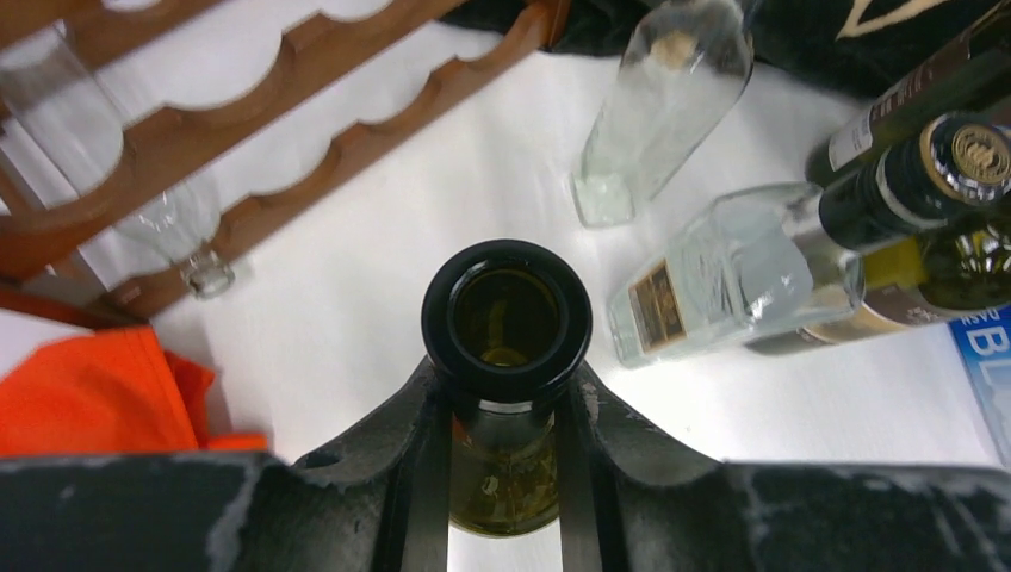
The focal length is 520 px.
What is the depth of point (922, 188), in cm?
15.0
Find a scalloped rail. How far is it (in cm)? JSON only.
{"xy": [146, 294], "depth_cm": 36.0}
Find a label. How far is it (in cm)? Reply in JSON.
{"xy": [655, 303], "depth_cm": 30.9}
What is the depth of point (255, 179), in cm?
41.2
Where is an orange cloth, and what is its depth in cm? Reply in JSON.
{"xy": [103, 393], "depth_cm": 30.5}
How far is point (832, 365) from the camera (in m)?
0.421
